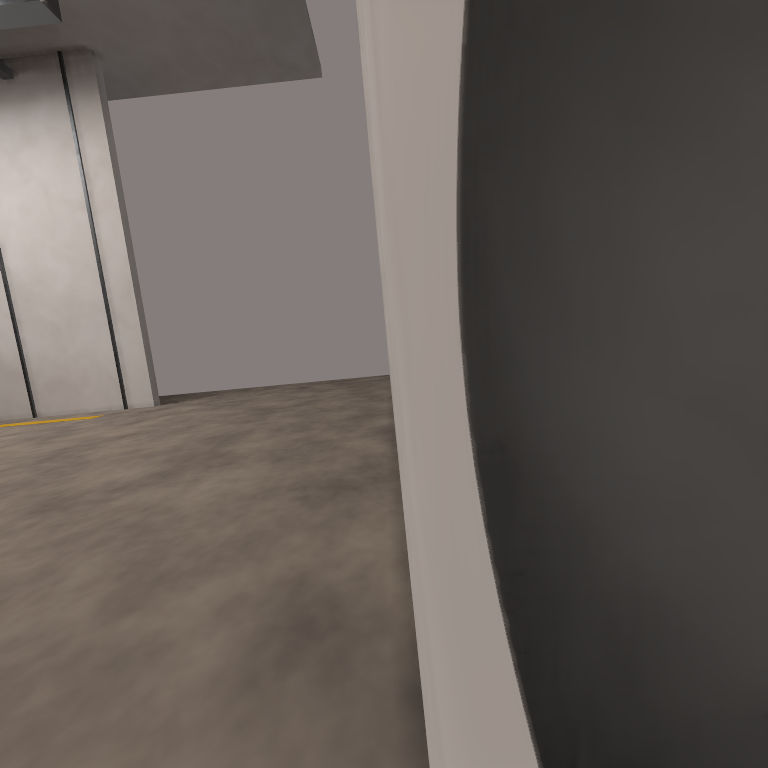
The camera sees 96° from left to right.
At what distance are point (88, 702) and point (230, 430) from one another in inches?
68.60

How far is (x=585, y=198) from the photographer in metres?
0.17

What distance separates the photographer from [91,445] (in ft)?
6.76

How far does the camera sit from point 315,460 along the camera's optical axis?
139.0cm

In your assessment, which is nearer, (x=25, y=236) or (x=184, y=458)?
(x=184, y=458)

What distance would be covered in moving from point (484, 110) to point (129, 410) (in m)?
4.27

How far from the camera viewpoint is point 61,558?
83.4 cm

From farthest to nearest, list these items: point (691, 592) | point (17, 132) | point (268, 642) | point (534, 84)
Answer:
point (17, 132)
point (268, 642)
point (534, 84)
point (691, 592)

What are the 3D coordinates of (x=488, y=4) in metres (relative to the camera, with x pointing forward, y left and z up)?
(0.269, -0.082, 0.298)

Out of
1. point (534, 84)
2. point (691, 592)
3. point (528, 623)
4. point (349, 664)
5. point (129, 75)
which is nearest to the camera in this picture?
point (691, 592)

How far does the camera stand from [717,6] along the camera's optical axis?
99 millimetres

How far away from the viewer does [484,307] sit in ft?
1.16

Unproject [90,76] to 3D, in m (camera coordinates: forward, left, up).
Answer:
(3.301, 2.826, 2.961)

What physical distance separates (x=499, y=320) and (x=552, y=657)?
0.27 m

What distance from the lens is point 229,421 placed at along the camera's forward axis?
2.42 meters

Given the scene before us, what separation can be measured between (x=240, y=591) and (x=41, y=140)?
4976mm

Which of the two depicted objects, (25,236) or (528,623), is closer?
(528,623)

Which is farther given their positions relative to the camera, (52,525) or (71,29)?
(71,29)

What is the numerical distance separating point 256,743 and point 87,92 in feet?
16.87

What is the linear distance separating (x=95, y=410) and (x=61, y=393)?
0.39m

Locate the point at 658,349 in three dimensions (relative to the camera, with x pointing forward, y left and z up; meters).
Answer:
(0.132, -0.106, 0.013)

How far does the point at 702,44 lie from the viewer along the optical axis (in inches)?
4.11

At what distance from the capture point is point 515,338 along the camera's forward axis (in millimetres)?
277
